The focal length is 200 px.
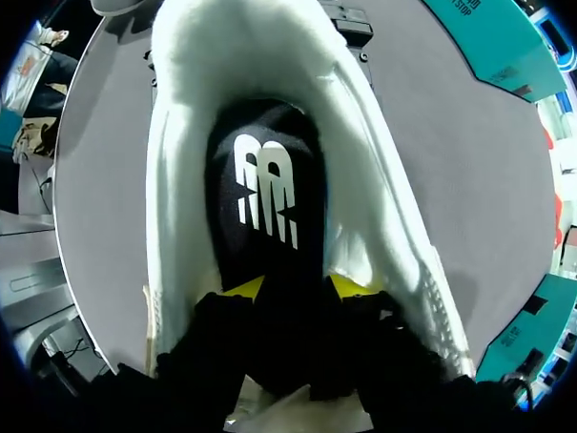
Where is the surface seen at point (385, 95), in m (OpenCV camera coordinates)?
(0.080, -0.099, 0.131)

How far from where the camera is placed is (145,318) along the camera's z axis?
14.6 cm

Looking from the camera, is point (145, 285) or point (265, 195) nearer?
point (265, 195)

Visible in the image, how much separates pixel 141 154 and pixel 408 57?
10.58 inches

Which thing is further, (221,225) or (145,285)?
(145,285)

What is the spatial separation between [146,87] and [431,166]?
0.275 metres

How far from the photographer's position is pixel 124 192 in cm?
13.9

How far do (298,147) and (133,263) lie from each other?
6.90 inches

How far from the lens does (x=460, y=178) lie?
133 millimetres

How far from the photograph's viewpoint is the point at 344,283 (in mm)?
90

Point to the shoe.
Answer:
[178,127]

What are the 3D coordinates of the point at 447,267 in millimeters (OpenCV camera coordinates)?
(144, 49, 138)

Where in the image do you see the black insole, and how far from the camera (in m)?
[269,185], 0.098 m

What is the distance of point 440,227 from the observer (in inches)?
5.36

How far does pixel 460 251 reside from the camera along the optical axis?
0.449ft

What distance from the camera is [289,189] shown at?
9.8 centimetres

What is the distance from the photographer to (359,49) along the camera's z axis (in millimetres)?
82

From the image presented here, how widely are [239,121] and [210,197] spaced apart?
0.137ft

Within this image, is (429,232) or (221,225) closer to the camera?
(221,225)
